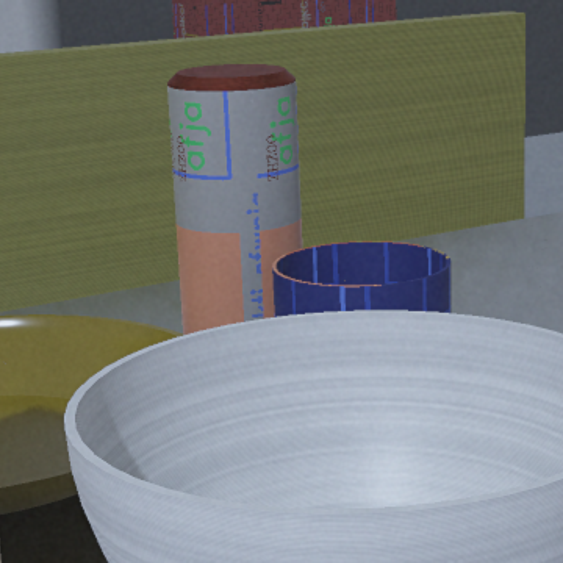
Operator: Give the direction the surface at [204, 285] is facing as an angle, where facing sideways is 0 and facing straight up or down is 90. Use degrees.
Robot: 0
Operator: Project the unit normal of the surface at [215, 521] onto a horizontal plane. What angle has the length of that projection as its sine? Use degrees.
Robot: 87
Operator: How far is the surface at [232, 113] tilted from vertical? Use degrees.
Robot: 0
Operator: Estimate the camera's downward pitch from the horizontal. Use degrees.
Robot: 15
